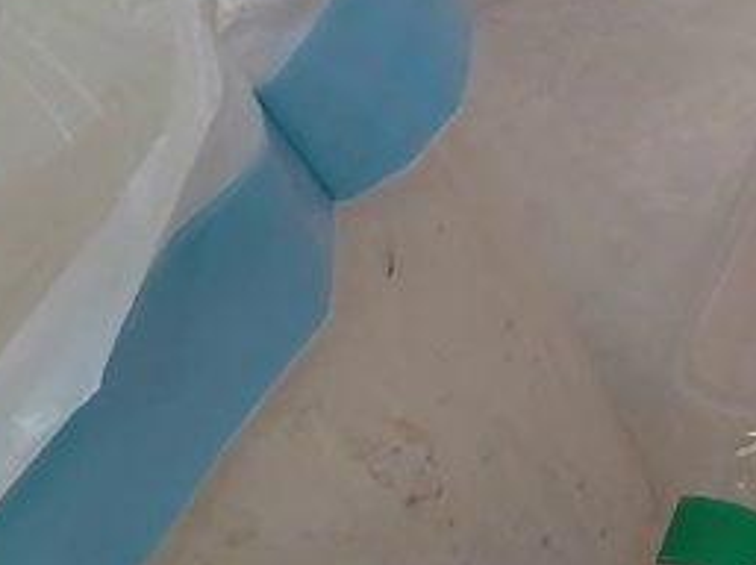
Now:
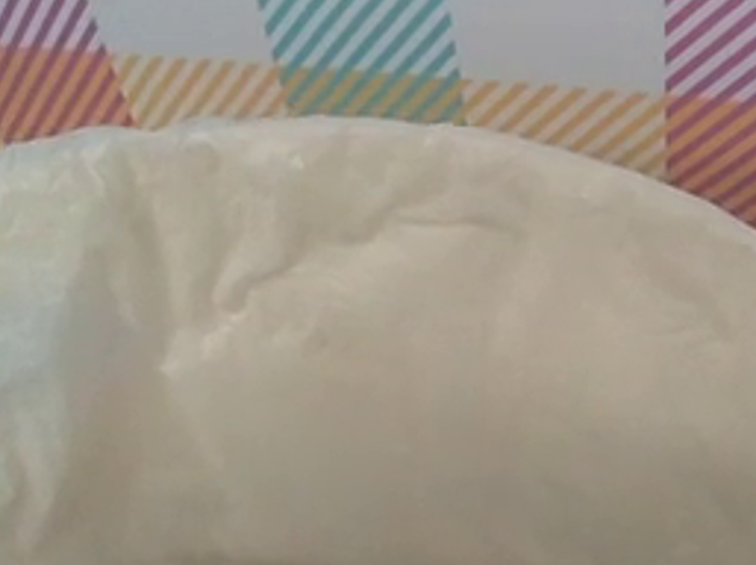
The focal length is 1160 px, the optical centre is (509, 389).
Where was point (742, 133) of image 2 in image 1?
out of view
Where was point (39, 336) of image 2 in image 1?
out of view
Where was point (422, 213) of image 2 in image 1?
out of view
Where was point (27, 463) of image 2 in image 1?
out of view
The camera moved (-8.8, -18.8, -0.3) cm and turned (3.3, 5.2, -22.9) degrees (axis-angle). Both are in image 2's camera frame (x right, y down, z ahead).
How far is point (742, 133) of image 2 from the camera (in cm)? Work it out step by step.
In image 1: out of view, so can't triangulate
Depth: about 46.2 cm
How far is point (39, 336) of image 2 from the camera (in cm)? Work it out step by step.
In image 1: out of view, so can't triangulate
Depth: about 24.3 cm
